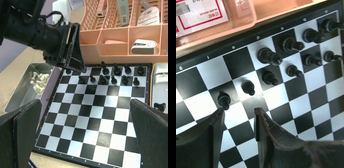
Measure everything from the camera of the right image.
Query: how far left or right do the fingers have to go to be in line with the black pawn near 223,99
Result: 24mm left, more or less.
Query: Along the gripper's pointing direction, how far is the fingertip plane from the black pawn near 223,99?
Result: 32mm more.
